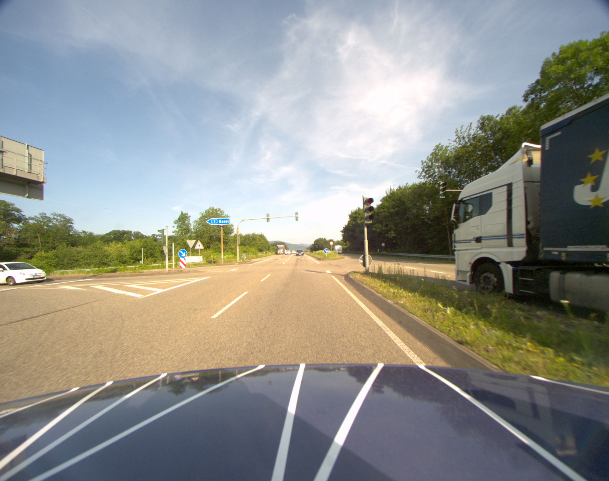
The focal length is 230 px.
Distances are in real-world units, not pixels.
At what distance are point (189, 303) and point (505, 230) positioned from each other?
30.5ft

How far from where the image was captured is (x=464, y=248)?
287 inches

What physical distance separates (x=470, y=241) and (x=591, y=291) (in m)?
3.01

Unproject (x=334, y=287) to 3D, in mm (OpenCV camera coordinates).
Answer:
(1156, 1903, 9146)

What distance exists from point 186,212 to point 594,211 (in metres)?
45.2

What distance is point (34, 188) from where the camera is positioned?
603 inches

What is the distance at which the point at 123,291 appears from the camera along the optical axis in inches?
418

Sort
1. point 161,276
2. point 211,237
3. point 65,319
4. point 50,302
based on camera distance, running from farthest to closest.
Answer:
point 211,237, point 161,276, point 50,302, point 65,319

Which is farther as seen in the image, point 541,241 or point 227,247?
point 227,247

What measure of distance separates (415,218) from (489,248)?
33.4 meters

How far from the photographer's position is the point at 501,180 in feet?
20.1

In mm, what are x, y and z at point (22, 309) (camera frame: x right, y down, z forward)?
(-9703, 2368, 7737)

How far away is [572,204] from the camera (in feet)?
14.4

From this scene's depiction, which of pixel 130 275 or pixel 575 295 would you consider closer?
pixel 575 295

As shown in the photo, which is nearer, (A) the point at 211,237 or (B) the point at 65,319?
(B) the point at 65,319

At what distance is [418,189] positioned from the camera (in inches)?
1302

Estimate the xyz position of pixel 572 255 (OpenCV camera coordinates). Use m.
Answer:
(5.08, 0.30, 4.43)

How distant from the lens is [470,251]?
7.04 m

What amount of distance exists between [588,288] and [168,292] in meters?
12.5

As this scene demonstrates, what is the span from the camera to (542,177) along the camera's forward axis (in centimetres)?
502

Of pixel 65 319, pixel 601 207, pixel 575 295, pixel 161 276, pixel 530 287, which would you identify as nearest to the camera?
pixel 601 207

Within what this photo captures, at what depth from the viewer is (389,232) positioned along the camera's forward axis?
46946 millimetres

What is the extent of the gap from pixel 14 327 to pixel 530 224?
13.2 meters
